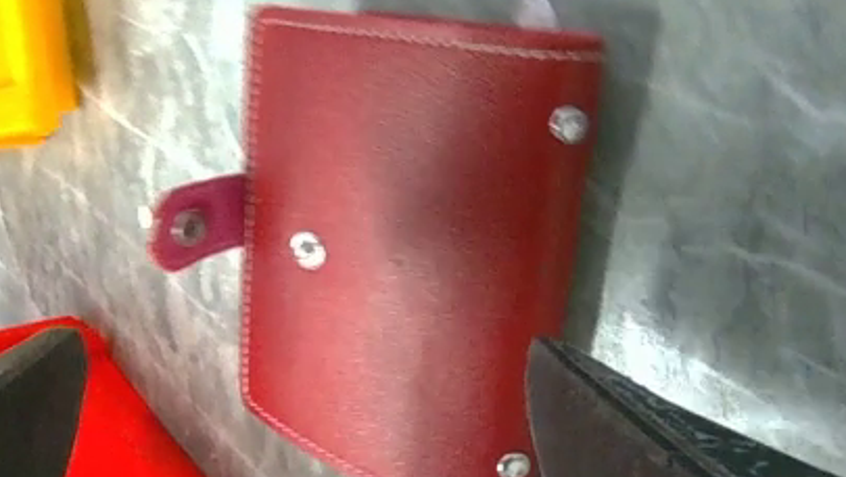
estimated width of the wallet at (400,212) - 93 mm
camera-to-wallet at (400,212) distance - 170 mm
